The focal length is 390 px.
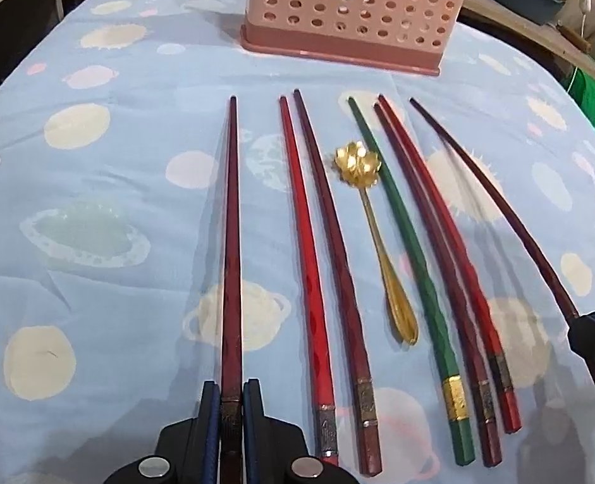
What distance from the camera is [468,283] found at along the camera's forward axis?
193 mm

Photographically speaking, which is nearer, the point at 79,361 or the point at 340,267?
the point at 79,361

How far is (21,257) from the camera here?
15.4cm

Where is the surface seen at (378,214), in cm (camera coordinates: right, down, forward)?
(4.4, -1.5, 21.0)

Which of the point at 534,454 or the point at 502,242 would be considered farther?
the point at 502,242

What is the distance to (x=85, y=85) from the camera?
0.241 m

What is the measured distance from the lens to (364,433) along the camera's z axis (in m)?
0.139

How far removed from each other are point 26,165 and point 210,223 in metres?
0.123

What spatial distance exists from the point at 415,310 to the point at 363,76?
8.16 inches

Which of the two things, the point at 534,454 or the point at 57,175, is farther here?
the point at 57,175

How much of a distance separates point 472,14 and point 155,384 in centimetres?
73.6

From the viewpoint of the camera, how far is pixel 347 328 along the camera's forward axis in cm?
16.5

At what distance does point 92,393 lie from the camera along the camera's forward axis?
128 millimetres

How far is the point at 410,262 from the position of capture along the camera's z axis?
19.6cm

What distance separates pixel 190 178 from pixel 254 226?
0.151 feet

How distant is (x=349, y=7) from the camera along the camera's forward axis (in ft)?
0.893

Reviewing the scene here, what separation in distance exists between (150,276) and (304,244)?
0.073 m

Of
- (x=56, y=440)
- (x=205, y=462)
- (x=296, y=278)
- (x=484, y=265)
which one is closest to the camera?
(x=205, y=462)

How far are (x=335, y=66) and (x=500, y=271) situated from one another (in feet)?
0.674

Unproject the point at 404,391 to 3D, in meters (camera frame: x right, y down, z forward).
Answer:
(0.048, 0.062, 0.155)

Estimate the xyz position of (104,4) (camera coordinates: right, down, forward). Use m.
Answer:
(-0.206, -0.287, 0.350)

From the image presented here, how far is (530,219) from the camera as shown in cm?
23.9

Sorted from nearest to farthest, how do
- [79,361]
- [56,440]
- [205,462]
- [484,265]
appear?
[205,462], [56,440], [79,361], [484,265]
